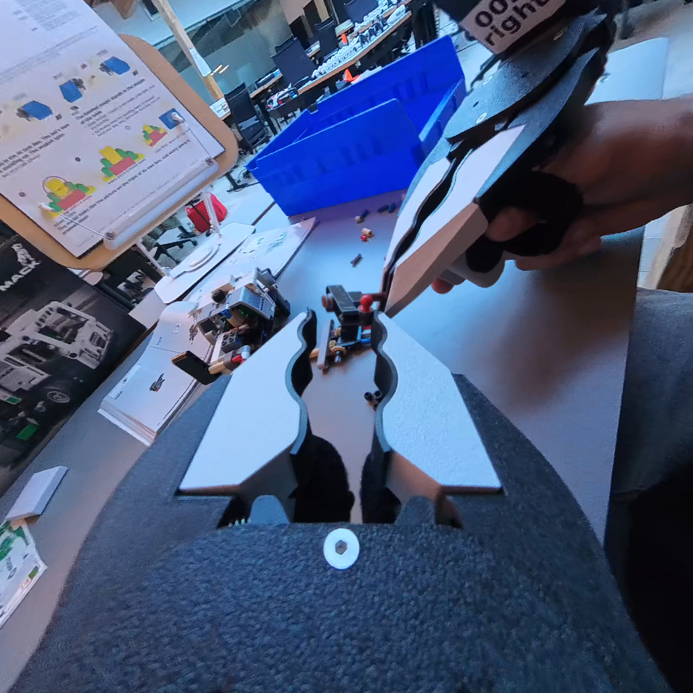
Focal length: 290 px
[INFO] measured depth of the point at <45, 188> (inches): 16
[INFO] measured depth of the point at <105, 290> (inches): 53
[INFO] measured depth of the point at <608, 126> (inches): 5
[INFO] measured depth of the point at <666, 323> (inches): 12
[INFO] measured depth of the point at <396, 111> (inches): 13
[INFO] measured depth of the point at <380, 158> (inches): 15
